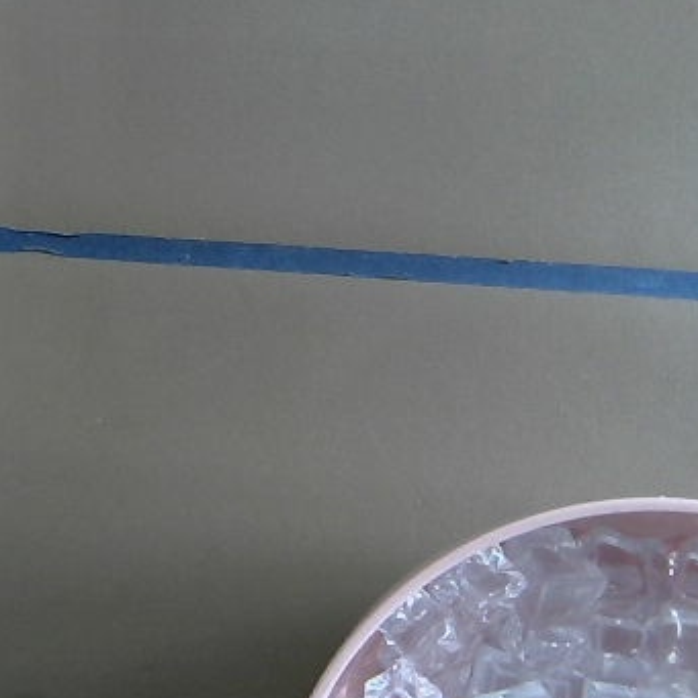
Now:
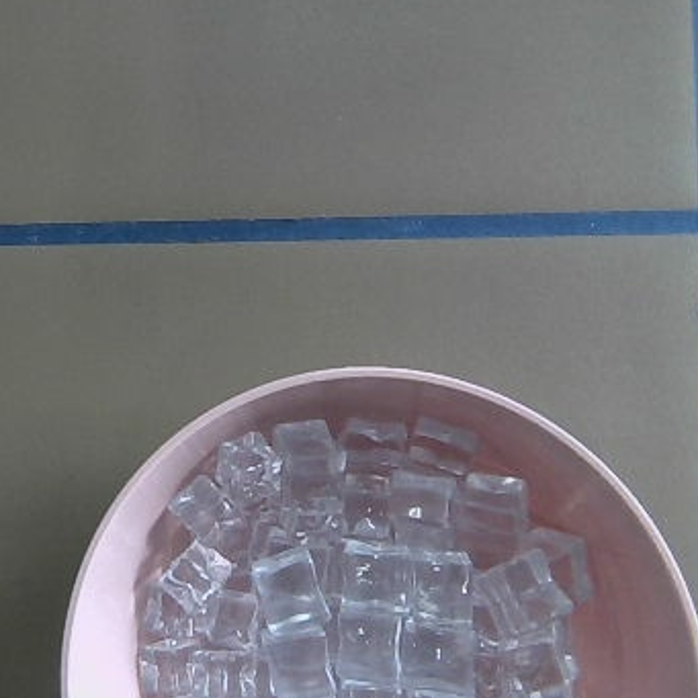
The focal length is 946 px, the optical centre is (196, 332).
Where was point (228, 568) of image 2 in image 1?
[439, 697]
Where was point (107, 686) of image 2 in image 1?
out of view
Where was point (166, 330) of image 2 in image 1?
[343, 382]
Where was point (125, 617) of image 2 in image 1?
out of view
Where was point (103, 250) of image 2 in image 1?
[270, 279]
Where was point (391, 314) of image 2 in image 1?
[618, 385]
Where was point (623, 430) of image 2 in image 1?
out of view
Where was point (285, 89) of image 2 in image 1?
[507, 100]
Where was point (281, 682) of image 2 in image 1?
out of view
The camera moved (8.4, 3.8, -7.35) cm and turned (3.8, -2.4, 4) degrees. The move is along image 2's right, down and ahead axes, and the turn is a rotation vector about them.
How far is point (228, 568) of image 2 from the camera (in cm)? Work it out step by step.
In image 1: (439, 697)
Lens distortion: small
Without the rotation = (439, 697) rotated by (-3.8, 2.4, -4) degrees = (518, 756)
Parallax in x = 518 - 228 = 290 px
Pixels from centre = 518 - 196 = 322 px
Depth = (focal length · move right - pixels from centre · move ahead) / parallax = (946 · 8.4 - 322 · (-7.35)) / 290 = (7946.4 - (-2366.7)) / 290 = 10313.1 / 290 = 35.6 cm
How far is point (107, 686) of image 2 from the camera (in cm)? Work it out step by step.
In image 1: out of view, so can't triangulate
Estimated depth ≈ 33.9 cm
